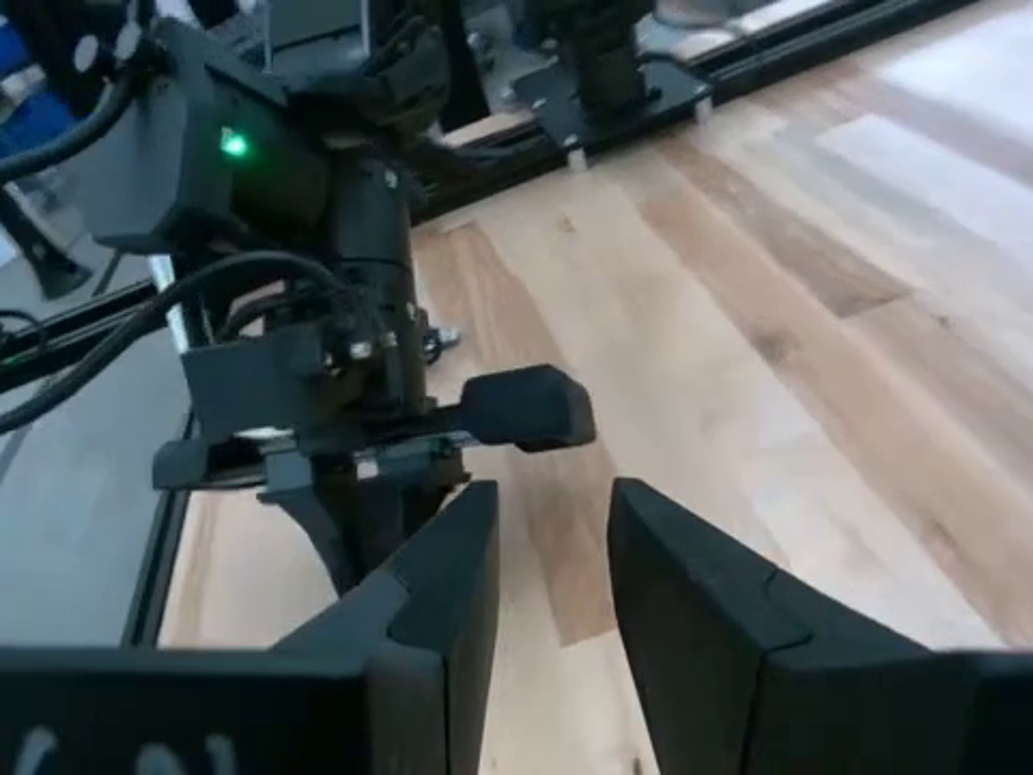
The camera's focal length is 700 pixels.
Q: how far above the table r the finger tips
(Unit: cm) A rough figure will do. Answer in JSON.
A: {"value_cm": 16}
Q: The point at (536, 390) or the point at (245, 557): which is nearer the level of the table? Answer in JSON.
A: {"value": "point at (245, 557)"}
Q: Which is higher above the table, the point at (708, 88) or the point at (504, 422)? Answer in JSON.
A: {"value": "point at (504, 422)"}
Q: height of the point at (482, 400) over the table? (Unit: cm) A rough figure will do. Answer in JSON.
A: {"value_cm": 8}
